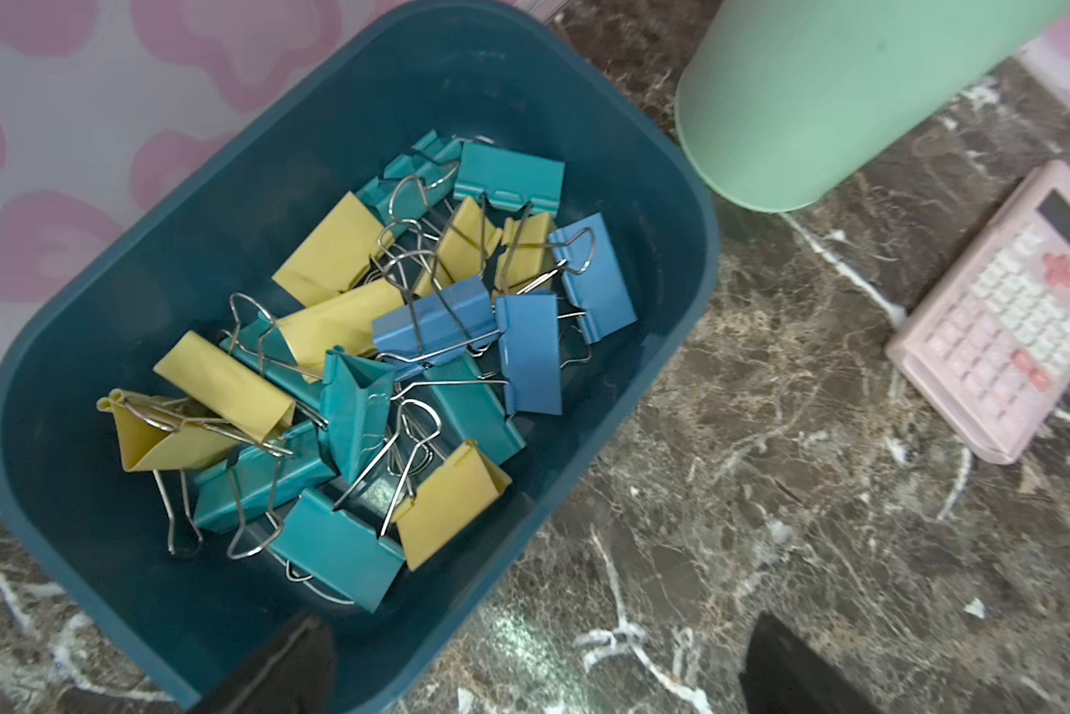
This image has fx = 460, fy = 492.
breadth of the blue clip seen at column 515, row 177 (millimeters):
29
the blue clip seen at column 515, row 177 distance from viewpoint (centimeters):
23
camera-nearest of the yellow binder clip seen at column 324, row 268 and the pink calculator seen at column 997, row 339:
yellow binder clip
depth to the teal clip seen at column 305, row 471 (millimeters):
192
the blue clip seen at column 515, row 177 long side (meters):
0.05
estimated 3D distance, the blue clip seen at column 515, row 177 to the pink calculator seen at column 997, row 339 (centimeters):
27
